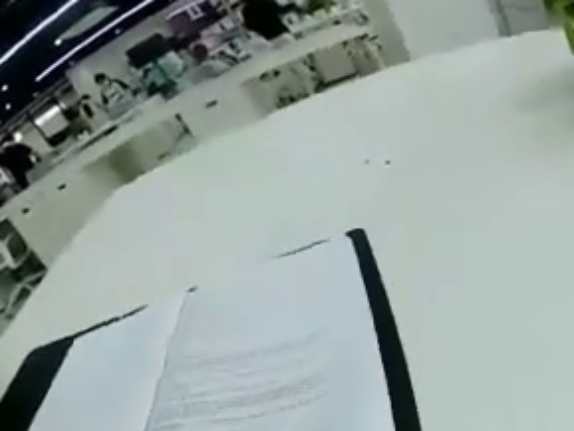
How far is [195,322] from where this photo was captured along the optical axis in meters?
0.387

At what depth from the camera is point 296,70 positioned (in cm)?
465.7

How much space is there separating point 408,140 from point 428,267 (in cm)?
29.6

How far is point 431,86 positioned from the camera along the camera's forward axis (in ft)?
2.619

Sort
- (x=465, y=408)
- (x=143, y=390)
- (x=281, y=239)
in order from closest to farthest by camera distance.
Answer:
(x=465, y=408) → (x=143, y=390) → (x=281, y=239)

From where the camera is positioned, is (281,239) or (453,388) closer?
(453,388)

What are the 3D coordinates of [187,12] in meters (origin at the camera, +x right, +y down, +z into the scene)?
(-1.040, -2.585, 4.724)

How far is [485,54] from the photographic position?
0.894 m

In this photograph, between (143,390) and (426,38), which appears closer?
(143,390)

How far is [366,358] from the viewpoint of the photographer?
0.273 m

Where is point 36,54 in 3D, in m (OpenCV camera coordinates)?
(-3.387, -2.620, 5.100)

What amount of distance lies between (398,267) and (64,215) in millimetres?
2667

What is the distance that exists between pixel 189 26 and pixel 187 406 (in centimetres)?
522.9

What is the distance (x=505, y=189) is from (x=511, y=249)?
3.96 inches

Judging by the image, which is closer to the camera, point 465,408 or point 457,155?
point 465,408

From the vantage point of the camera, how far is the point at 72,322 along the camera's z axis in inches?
20.81

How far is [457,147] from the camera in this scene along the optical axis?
1.692ft

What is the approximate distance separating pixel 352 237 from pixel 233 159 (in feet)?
1.629

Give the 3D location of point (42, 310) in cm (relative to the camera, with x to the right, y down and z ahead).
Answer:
(-42.3, 15.3, 62.7)

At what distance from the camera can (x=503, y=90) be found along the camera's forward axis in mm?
643

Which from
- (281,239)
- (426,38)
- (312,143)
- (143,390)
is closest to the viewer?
(143,390)

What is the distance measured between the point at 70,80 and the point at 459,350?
650.0 cm

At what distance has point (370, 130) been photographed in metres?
0.691
